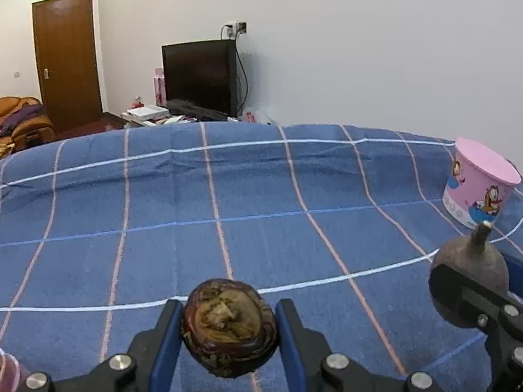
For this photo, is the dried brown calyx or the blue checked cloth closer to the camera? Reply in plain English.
That's the dried brown calyx.
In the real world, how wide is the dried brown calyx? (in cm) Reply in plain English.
I'd put it at 3.5 cm.
